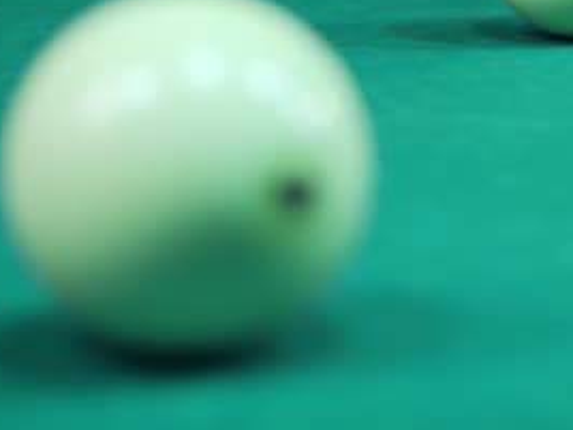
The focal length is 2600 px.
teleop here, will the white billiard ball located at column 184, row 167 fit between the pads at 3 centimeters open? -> nope
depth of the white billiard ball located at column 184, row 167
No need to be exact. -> I'd estimate 0.47 meters.
